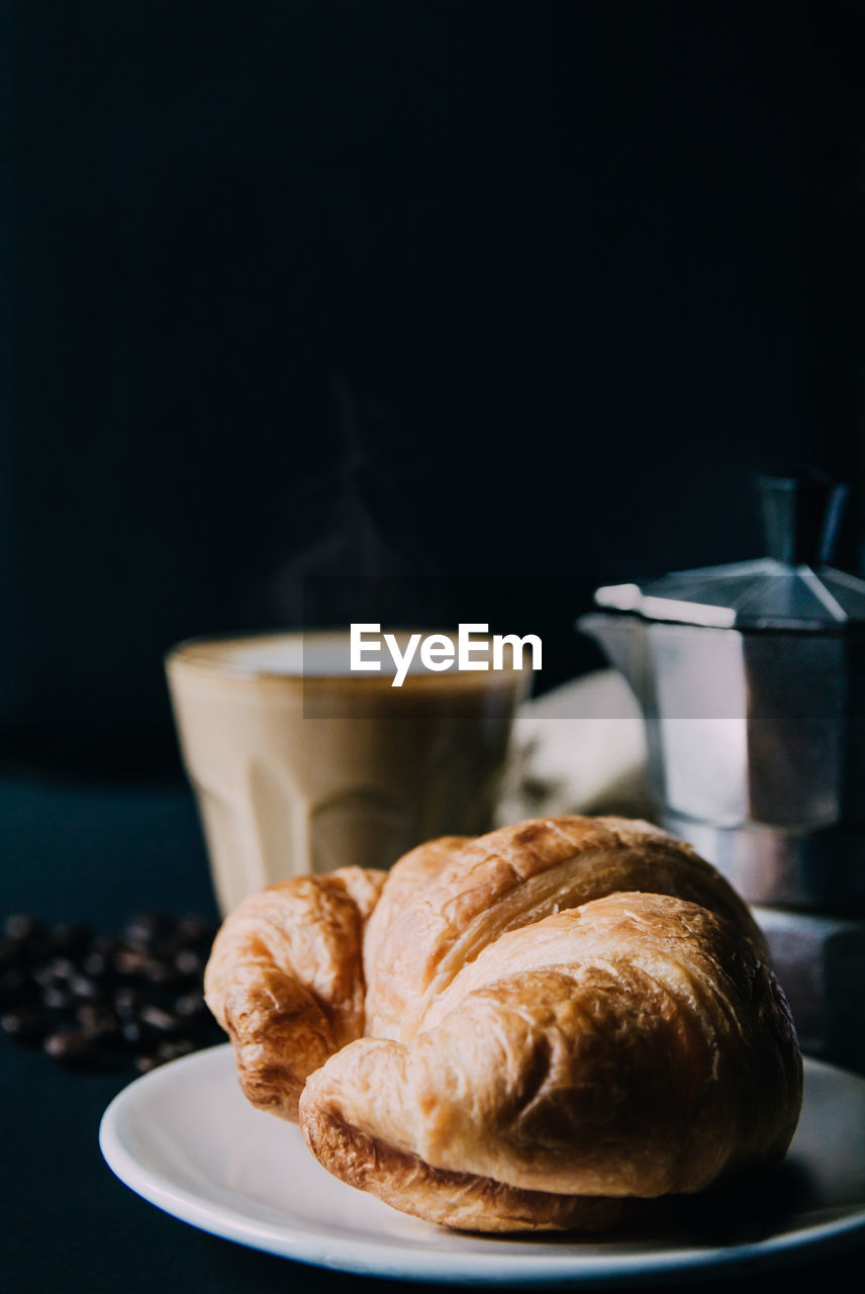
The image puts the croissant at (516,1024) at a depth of 42.0 cm.
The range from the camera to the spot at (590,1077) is 41.9 cm.
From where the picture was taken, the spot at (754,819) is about 55.9 cm away.
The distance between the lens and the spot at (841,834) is 55.4 cm.
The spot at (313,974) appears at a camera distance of 48.7 cm.
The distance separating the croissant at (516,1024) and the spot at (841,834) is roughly 16.5 cm.
